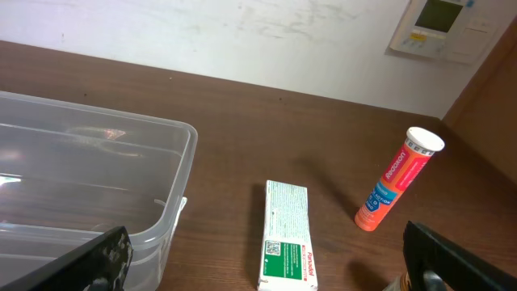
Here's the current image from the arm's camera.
[request] Placing a thin print of this photo face up on a lightbox and looking down, which side would the orange tube appear on: right or left?
[reply] Right.
[request] Suppose a robot drags the orange tube a little to the right. Relative to the image, is that away from the centre or toward the centre?
[reply] Away from the centre.
